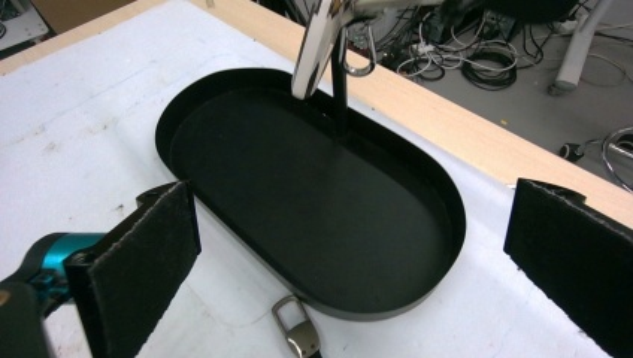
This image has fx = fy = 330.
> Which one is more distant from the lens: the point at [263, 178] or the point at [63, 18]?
point at [63, 18]
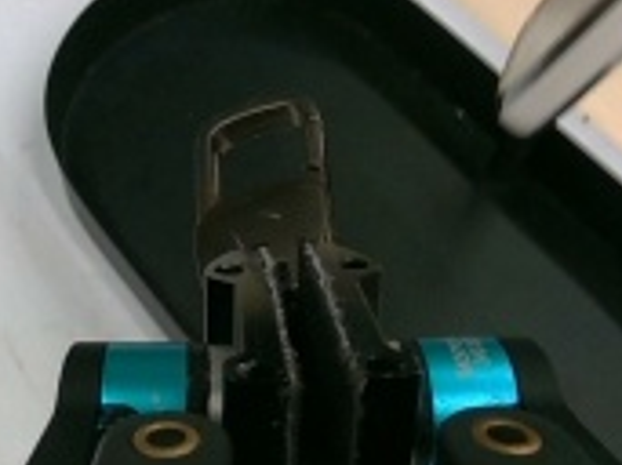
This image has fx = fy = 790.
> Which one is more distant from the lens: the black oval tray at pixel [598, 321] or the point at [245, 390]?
black oval tray at pixel [598, 321]
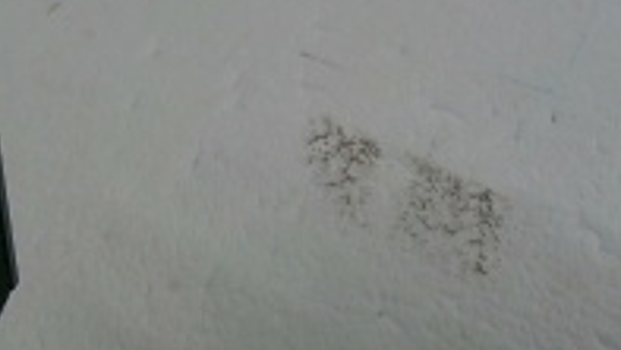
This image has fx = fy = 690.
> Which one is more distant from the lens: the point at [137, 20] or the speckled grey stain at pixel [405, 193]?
point at [137, 20]
